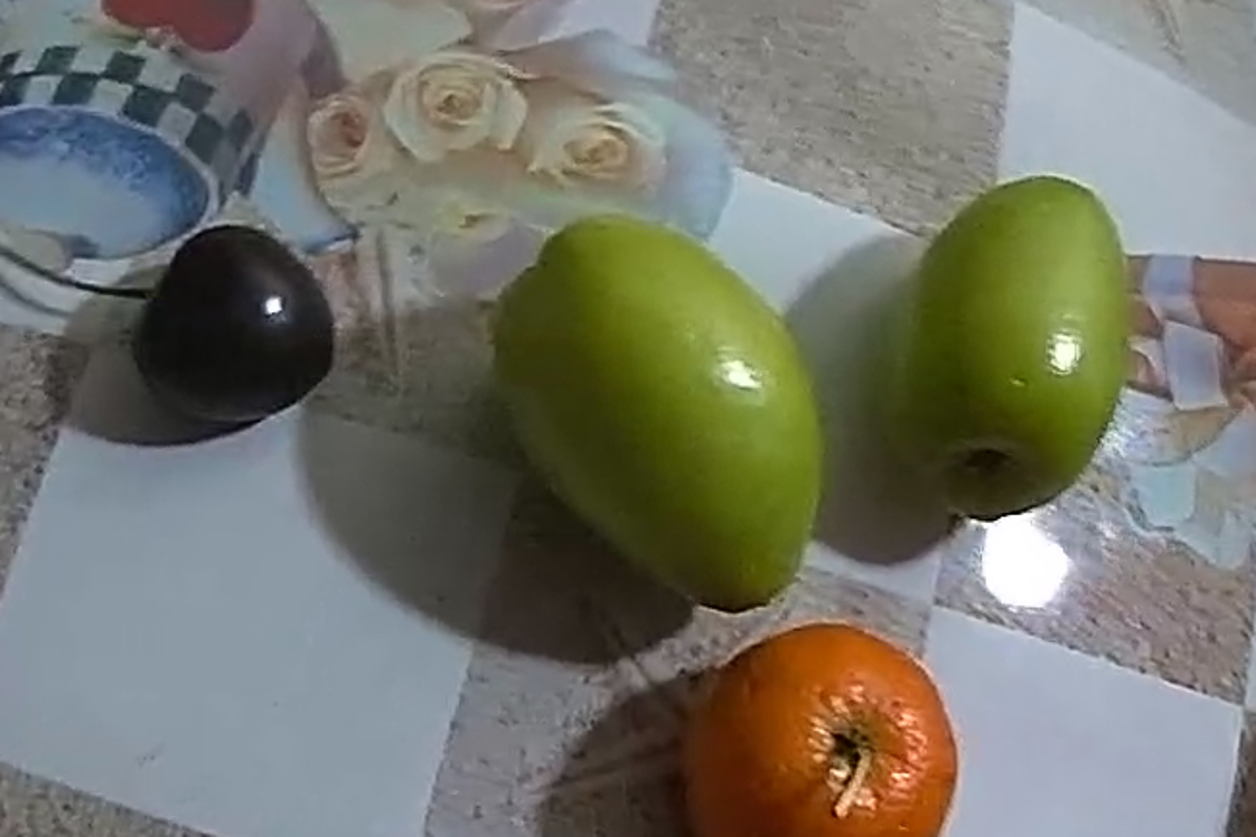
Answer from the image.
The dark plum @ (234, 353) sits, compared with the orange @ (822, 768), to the left in the photo.
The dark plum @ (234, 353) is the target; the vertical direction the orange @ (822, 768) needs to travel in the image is up.
